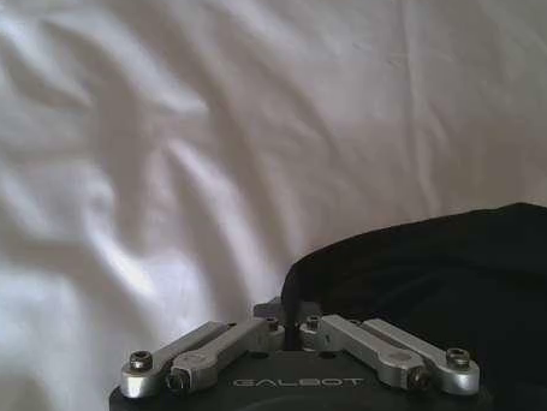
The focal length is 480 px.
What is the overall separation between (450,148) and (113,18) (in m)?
0.247

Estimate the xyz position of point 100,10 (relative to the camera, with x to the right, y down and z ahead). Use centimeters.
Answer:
(-11.6, -13.1, 31.1)

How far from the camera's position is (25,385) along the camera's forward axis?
7.36 inches

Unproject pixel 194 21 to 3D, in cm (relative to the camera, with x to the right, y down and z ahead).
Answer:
(-5.7, -13.2, 33.6)

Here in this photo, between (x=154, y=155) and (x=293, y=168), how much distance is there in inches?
3.24

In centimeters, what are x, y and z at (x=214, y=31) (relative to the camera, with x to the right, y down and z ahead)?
(-4.2, -12.4, 33.6)

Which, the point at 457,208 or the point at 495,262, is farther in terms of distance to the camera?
the point at 457,208

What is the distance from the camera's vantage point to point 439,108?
35.2 cm

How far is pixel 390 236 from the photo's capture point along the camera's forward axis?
26.8cm

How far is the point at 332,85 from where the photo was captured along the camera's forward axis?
336mm

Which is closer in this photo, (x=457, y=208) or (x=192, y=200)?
(x=192, y=200)

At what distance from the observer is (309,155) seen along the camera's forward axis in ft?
0.971

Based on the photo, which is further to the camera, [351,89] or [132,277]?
[351,89]

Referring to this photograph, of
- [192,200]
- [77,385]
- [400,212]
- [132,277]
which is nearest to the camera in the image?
[77,385]

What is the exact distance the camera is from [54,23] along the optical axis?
11.56 inches

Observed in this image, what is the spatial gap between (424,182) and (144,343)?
0.657 ft

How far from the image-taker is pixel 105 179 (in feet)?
0.792

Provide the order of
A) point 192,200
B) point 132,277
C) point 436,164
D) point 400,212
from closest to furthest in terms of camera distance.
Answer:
point 132,277 < point 192,200 < point 400,212 < point 436,164

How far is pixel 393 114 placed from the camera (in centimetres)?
33.5

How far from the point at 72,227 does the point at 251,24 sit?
0.208m

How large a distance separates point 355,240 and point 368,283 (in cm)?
2.6

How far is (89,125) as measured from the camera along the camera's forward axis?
256 millimetres

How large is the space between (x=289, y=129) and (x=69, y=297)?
0.545 feet
